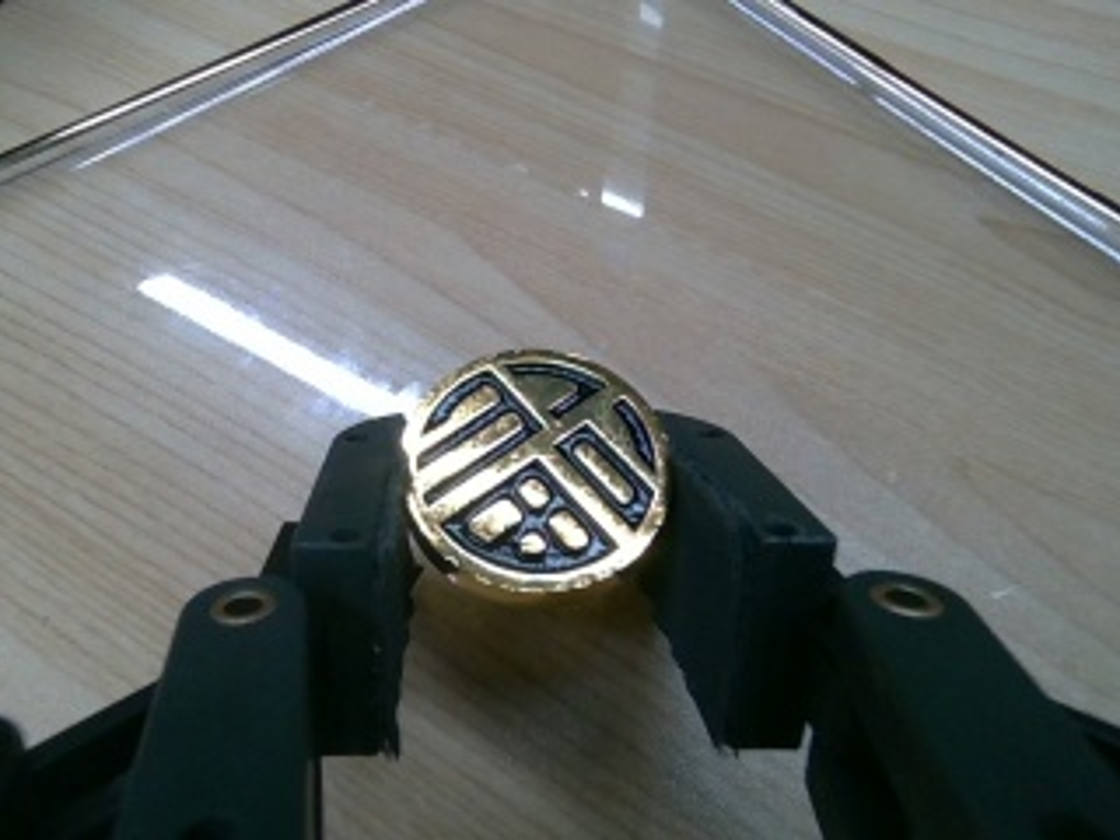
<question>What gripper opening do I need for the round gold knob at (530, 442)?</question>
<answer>About 2.9 cm.</answer>
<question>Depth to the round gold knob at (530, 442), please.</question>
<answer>Somewhere near 8.9 cm.</answer>
